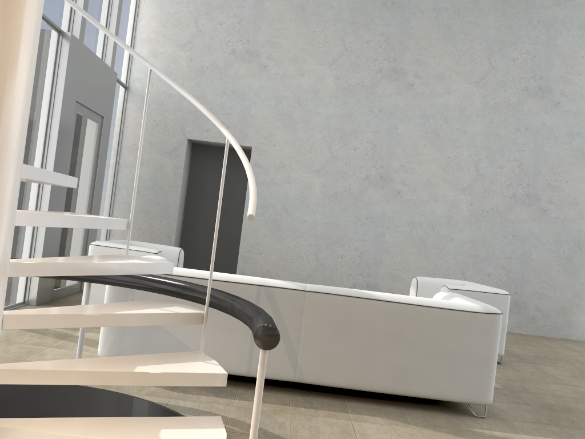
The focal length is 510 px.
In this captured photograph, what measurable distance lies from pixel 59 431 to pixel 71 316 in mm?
446

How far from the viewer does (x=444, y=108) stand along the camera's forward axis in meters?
7.02

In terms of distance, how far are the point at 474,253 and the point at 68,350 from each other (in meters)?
5.33

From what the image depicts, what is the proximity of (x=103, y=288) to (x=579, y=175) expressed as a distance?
6.29 meters

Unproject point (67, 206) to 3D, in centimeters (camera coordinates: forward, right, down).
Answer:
(545, -242, -14)

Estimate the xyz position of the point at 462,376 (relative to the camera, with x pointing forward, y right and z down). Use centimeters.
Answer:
(324, 109, 101)

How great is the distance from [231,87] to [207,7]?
3.78ft

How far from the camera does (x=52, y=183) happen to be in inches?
99.3

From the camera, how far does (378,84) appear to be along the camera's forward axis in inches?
276

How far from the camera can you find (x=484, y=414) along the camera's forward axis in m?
3.35

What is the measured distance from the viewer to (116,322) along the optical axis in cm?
224

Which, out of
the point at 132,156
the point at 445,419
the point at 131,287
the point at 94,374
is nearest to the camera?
the point at 94,374

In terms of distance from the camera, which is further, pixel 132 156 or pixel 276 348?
pixel 132 156

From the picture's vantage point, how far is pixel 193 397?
118 inches

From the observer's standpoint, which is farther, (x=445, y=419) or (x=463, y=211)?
(x=463, y=211)

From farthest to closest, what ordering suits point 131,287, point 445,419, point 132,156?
point 132,156, point 445,419, point 131,287

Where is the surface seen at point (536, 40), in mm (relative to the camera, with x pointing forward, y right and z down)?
(7036, 3392, -2479)

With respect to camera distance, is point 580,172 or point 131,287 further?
point 580,172

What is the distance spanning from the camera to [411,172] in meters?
7.00

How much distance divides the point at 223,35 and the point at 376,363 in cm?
533

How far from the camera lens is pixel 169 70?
6997mm

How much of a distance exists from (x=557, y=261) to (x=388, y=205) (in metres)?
2.45

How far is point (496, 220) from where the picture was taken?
700 centimetres
